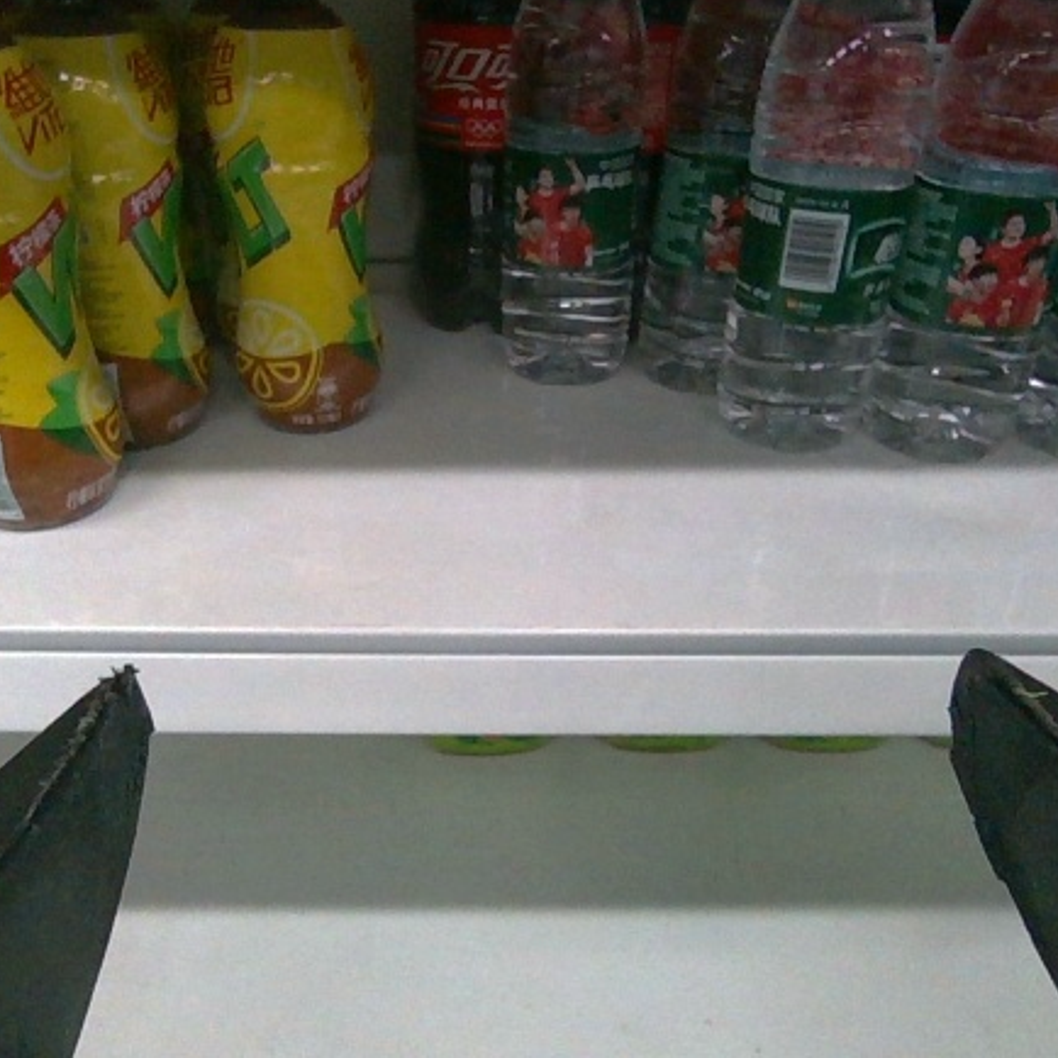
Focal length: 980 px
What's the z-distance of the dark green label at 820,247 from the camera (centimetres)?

It's roughly 38.4 centimetres from the lens.

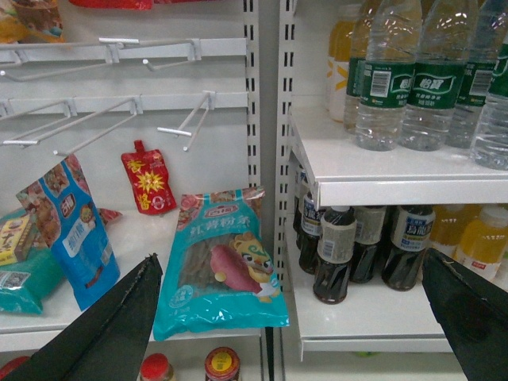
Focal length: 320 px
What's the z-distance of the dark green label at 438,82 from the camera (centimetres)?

It's roughly 40.4 centimetres from the lens.

